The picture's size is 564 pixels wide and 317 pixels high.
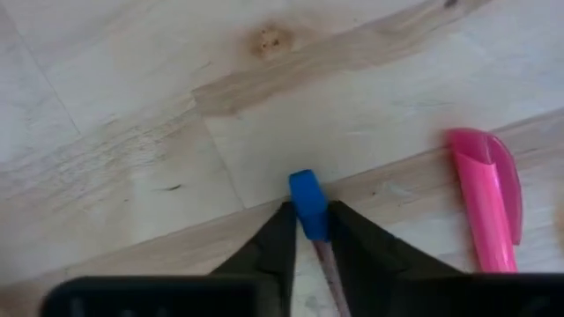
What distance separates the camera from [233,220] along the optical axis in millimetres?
114

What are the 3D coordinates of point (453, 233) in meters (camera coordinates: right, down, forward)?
(0.067, 0.029, 0.112)

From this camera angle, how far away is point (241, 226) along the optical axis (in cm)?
11.5

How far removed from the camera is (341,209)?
0.320ft

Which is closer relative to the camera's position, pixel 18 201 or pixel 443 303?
pixel 443 303

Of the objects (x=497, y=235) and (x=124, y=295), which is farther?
(x=497, y=235)

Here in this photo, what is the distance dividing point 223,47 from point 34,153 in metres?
0.084

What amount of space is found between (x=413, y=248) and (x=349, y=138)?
0.044m

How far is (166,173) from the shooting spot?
0.108 metres

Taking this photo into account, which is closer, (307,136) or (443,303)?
(443,303)

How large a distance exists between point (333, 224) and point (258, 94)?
0.167 feet

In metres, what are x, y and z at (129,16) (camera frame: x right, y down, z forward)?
(-0.049, -0.046, 0.089)

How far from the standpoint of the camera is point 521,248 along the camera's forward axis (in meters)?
0.113

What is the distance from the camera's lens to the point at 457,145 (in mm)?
97

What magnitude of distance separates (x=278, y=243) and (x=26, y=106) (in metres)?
0.104

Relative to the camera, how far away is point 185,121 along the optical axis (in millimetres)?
101

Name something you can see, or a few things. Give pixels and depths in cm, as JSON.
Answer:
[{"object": "pink pen", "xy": [486, 202], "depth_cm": 10.1}]

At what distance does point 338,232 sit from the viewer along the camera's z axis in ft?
0.300
